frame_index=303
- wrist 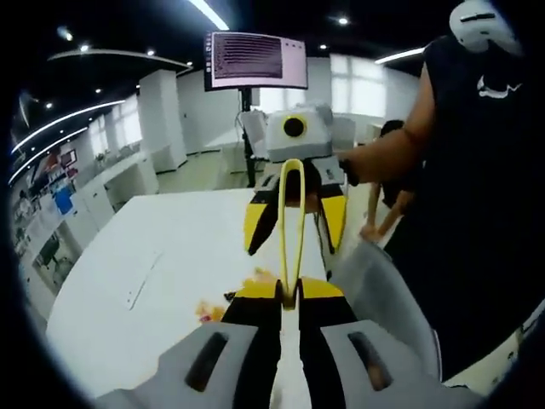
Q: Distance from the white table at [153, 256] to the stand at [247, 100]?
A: roughly 89.1 cm
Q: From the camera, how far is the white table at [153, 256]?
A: roughly 51.8 cm
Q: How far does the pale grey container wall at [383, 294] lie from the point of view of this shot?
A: roughly 28.0 cm
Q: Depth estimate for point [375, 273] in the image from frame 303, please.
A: roughly 31.4 cm
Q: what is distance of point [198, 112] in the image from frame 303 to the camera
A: roughly 409.4 cm
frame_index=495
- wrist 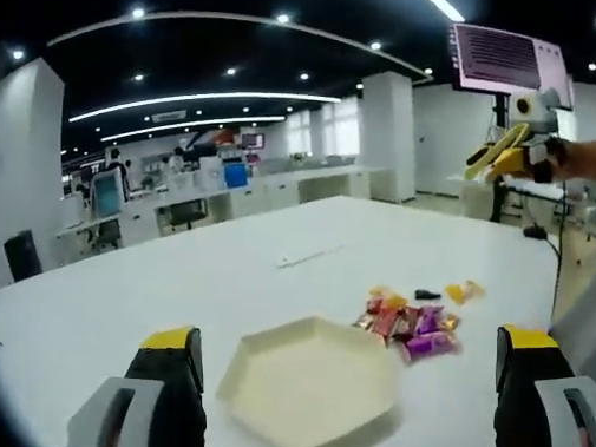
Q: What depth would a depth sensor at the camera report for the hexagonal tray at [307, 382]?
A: roughly 26.9 cm
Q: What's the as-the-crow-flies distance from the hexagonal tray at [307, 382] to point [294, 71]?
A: roughly 530.7 cm
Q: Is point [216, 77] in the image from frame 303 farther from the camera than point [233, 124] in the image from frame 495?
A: no
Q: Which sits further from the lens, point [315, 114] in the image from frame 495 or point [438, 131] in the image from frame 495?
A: point [315, 114] in the image from frame 495
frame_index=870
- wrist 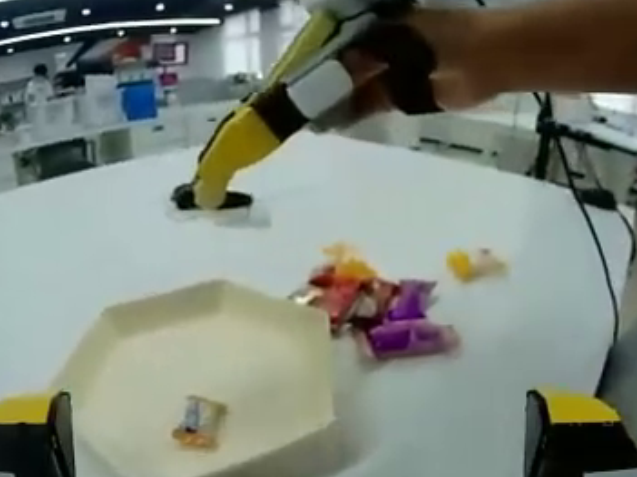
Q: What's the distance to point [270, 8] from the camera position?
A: roughly 555.9 cm
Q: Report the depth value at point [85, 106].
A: roughly 209.0 cm
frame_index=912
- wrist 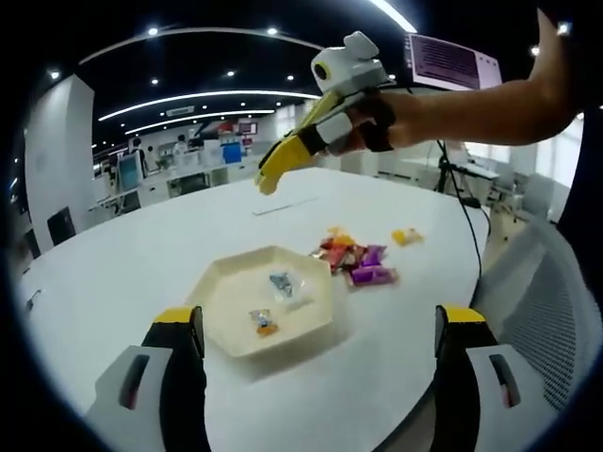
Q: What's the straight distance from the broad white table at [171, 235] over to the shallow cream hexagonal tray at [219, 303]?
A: roughly 36.4 cm
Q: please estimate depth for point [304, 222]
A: roughly 53.6 cm
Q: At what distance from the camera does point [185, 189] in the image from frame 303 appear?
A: roughly 276.0 cm
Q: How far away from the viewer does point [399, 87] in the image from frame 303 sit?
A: roughly 359.0 cm
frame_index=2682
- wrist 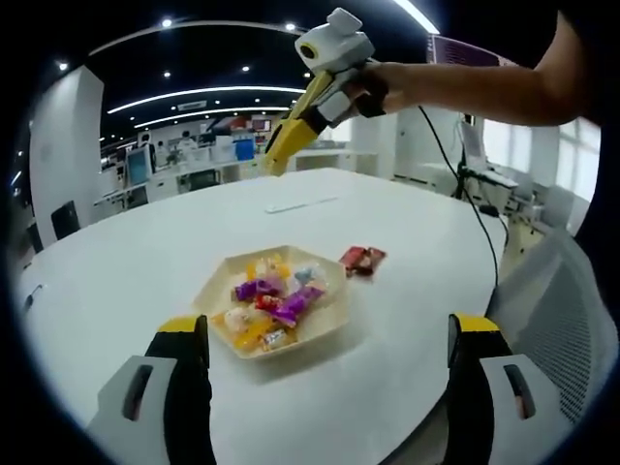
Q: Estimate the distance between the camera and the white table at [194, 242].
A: roughly 43.0 cm
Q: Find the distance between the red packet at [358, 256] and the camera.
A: roughly 36.8 cm
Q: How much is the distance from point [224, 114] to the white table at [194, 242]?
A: roughly 683.5 cm
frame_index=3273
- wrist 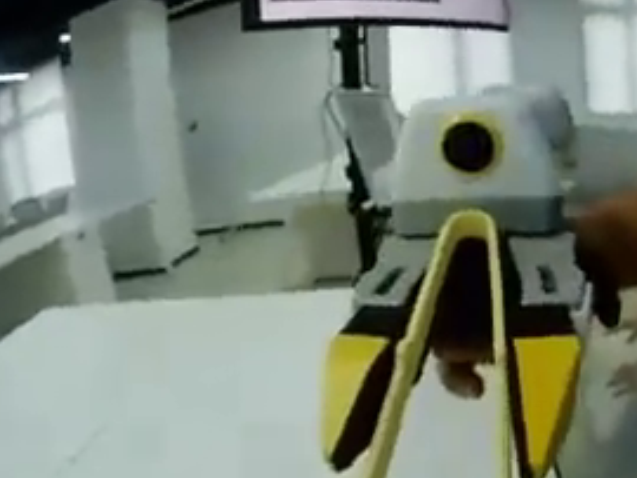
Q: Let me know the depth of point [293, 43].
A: roughly 482.5 cm
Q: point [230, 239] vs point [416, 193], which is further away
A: point [230, 239]
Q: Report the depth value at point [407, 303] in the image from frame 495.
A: roughly 40.6 cm
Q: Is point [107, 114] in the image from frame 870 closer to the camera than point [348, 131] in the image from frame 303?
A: yes
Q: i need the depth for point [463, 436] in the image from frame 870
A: roughly 22.7 cm
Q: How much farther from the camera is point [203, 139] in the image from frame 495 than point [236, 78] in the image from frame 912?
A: 254.5 cm
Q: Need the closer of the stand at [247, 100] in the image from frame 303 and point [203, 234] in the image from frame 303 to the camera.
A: point [203, 234] in the image from frame 303
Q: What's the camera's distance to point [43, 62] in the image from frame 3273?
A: roughly 490.7 cm
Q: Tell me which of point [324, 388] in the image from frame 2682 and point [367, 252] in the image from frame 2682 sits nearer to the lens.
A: point [324, 388] in the image from frame 2682
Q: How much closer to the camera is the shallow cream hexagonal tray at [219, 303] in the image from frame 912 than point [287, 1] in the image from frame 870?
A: 518.9 cm
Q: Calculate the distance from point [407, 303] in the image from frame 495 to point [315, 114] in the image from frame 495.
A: roughly 654.1 cm
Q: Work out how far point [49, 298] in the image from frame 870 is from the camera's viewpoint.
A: roughly 36.5 cm
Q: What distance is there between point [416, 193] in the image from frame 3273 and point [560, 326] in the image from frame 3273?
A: roughly 9.5 cm
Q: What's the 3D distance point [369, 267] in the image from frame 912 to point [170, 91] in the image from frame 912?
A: roughly 572.0 cm
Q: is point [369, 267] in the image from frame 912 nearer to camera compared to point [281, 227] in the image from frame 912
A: yes
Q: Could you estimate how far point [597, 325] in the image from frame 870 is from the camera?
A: roughly 32.5 cm
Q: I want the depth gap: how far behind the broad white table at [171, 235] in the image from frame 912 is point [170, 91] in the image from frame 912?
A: roughly 261.6 cm
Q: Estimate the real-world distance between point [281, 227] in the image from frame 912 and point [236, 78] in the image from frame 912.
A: roughly 519.9 cm
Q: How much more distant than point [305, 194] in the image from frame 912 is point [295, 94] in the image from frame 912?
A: roughly 430.9 cm
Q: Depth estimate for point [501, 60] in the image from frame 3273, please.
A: roughly 412.3 cm
